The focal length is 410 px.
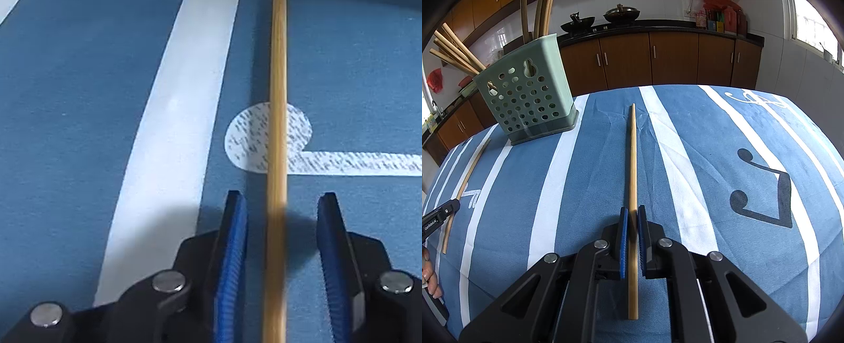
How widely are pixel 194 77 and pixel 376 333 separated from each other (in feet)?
0.417

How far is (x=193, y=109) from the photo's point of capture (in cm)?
15.9

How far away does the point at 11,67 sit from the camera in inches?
7.03

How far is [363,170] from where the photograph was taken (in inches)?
5.52

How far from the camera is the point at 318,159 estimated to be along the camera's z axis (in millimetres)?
144

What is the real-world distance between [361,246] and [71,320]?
0.066 metres

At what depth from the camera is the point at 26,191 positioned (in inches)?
5.67

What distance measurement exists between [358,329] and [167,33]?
6.13 inches

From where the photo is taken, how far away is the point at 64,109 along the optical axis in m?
0.163

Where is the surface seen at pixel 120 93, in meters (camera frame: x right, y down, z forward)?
(-0.039, -0.031, 0.165)

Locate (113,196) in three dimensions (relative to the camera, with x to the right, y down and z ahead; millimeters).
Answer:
(-35, 9, 141)

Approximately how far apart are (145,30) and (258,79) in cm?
6.3

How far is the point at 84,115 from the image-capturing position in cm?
16.1

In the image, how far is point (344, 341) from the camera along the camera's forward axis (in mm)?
70

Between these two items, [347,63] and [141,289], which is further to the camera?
[347,63]

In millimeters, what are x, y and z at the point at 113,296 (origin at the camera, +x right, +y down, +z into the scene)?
(-32, 40, 123)

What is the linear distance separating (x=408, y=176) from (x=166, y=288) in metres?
0.101

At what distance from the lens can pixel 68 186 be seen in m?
0.144

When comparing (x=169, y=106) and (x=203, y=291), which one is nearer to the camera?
(x=203, y=291)

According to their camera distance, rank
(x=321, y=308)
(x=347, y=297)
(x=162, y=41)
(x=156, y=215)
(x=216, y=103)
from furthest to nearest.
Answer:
(x=162, y=41) > (x=216, y=103) > (x=156, y=215) > (x=321, y=308) > (x=347, y=297)

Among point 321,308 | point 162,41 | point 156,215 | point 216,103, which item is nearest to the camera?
point 321,308

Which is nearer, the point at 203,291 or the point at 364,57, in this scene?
the point at 203,291

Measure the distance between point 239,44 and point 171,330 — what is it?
0.447 ft
